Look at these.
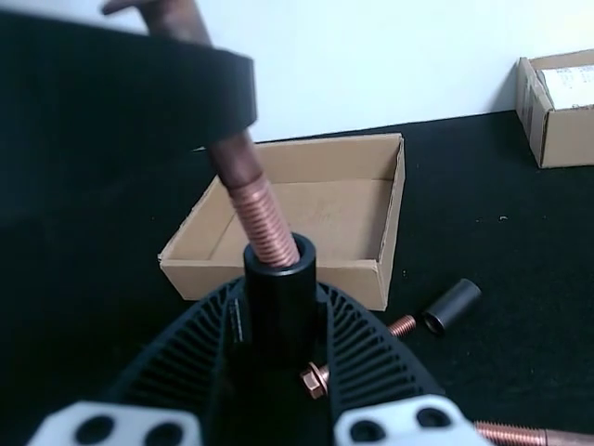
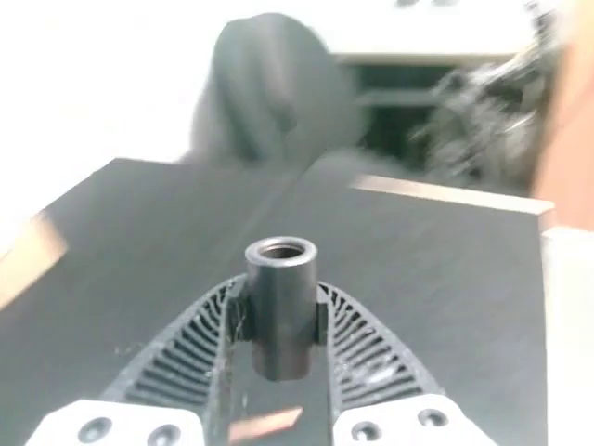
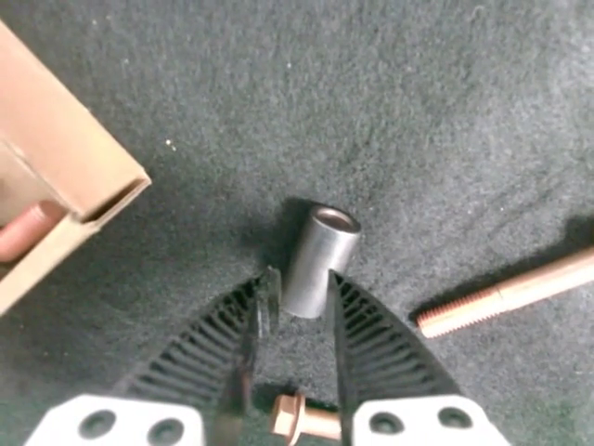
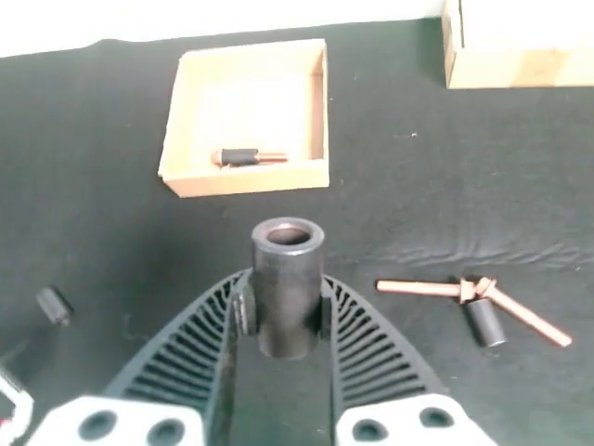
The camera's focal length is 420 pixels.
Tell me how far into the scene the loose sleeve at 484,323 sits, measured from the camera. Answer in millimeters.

326 mm

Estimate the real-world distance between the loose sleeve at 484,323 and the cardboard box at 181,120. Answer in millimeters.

328 mm

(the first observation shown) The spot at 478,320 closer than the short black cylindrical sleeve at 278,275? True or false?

false

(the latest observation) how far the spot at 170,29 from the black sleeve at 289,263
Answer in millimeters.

470 mm

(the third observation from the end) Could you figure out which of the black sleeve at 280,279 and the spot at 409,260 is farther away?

the spot at 409,260

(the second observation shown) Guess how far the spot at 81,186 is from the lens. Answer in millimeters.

571 mm

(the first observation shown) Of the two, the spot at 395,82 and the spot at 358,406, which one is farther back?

the spot at 395,82

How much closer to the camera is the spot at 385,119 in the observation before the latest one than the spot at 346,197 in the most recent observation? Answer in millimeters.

270 mm

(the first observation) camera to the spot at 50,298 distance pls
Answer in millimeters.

361 mm

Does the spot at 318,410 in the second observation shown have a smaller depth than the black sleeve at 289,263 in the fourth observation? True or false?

false

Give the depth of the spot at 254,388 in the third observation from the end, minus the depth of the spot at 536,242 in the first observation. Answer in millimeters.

51 mm

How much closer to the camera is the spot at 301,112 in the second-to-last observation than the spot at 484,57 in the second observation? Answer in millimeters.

727 mm

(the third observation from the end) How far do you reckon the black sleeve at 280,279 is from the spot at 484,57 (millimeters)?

911 mm

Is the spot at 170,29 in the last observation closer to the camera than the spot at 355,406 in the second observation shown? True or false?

false

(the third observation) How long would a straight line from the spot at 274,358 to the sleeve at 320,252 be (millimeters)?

68 mm

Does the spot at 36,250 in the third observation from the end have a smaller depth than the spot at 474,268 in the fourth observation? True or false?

false

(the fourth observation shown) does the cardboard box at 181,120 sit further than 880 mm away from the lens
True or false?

false

